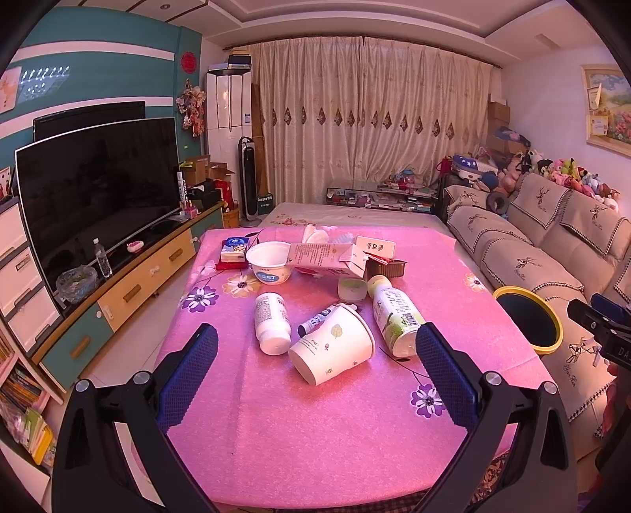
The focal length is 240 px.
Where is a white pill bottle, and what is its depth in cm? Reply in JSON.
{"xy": [270, 322], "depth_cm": 32.9}
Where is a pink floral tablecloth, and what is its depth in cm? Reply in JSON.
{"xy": [316, 426], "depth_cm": 24.0}
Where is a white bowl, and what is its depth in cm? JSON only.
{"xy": [270, 263], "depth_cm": 48.1}
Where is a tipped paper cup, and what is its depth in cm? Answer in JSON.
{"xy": [335, 349], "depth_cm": 28.2}
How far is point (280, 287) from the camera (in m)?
0.46
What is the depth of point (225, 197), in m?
2.34
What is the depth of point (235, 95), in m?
2.11
